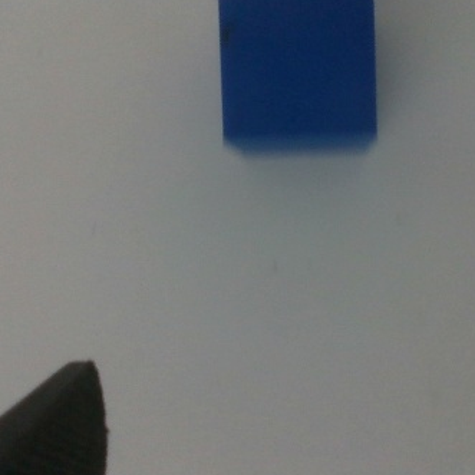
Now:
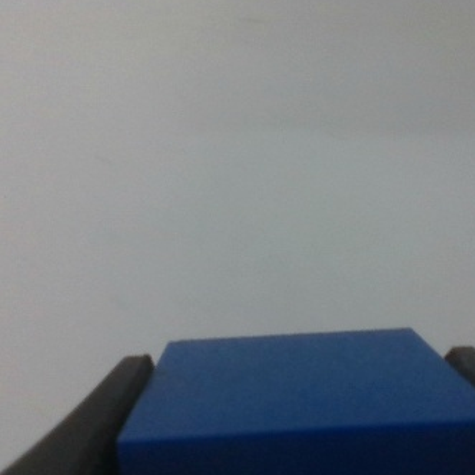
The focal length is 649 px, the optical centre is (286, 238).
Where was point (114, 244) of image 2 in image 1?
[414, 274]
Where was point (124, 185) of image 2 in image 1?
[422, 202]
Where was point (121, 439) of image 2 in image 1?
on the gripper
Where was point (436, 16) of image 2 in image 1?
out of view
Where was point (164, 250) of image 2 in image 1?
[473, 280]
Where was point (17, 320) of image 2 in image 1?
[314, 362]
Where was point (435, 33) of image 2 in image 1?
out of view
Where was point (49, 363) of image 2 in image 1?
[352, 410]
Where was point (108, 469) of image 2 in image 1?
on the gripper
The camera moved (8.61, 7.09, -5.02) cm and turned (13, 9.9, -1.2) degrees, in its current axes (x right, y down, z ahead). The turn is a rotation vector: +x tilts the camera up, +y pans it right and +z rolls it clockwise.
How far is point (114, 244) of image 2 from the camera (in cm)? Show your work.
Same point in image 1: (414, 274)
Lens distortion: small
Corrected for the turn = (414, 274) rotated by (-13, -9.9, 1.2) degrees = (300, 426)
Parallax in x = 300 - 114 = 186 px
Pixels from centre = 300 - 286 = 14 px
Depth = (focal length · move right - pixels from centre · move ahead) / parallax = (649 · 8.61 - 14 · (-5.02)) / 186 = (5587.89 - (-70.28)) / 186 = 5658.17 / 186 = 30.4 cm
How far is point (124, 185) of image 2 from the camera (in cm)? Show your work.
Same point in image 1: (422, 202)
Lens distortion: small
Corrected for the turn = (422, 202) rotated by (-13, -9.9, 1.2) degrees = (308, 352)
Parallax in x = 308 - 124 = 184 px
Pixels from centre = 308 - 286 = 22 px
Depth = (focal length · move right - pixels from centre · move ahead) / parallax = (649 · 8.61 - 22 · (-5.02)) / 184 = (5587.89 - (-110.44)) / 184 = 5698.33 / 184 = 31.0 cm
